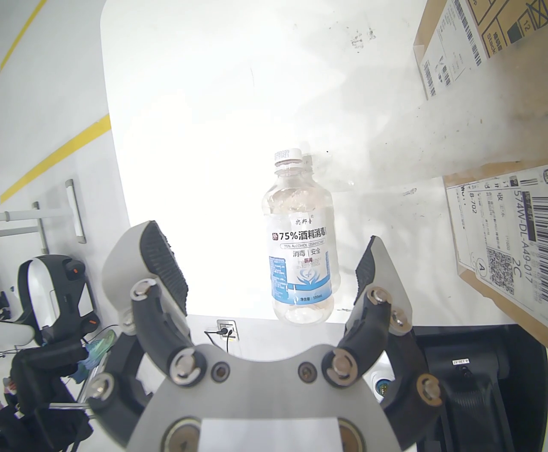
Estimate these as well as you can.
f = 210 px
the surface at <432, 60> to the surface at <250, 47> straight line: 19.8 cm
nearer of the surface at <250, 47> and the surface at <438, 100>: the surface at <438, 100>
farther one between the surface at <404, 123> and the surface at <65, 40>: the surface at <65, 40>
the surface at <343, 74> depth estimate: 21.0 cm
the surface at <387, 48> vs the surface at <432, 60> farther: the surface at <387, 48>
